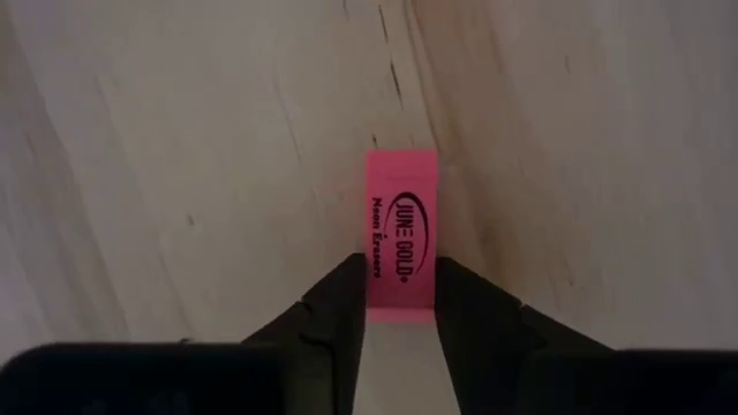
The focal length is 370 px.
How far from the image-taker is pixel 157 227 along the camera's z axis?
10.7 cm

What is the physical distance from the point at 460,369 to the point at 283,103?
79 mm

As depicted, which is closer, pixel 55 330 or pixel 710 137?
pixel 710 137

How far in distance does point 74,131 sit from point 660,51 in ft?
0.51

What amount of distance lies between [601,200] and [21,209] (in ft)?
0.54

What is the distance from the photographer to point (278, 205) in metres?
0.10

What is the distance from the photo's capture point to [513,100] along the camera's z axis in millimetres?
95

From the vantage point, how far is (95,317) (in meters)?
0.11

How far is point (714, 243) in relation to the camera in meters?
0.10

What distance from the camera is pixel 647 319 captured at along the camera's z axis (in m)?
0.10

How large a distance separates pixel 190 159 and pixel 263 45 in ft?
0.12

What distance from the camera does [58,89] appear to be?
103 millimetres

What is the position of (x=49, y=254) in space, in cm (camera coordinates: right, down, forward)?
(-9.6, 1.3, 11.0)

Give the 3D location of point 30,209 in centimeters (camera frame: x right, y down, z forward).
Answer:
(-10.0, 0.0, 10.8)

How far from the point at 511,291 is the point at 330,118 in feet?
0.22

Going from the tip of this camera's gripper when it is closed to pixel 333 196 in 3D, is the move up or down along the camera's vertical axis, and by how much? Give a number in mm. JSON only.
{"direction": "up", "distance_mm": 23}

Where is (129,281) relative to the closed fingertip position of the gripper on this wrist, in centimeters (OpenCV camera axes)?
(-8.2, 0.2, 0.0)

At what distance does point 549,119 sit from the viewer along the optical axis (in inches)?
3.73

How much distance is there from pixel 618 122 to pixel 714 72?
24 mm

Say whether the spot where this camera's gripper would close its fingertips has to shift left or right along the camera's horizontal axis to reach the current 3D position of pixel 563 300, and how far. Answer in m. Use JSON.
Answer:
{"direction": "right", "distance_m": 0.042}

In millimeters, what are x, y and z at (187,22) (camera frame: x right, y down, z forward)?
(-49, -50, 98)

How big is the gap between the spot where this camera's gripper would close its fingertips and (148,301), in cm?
7.7

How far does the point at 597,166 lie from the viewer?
0.10m
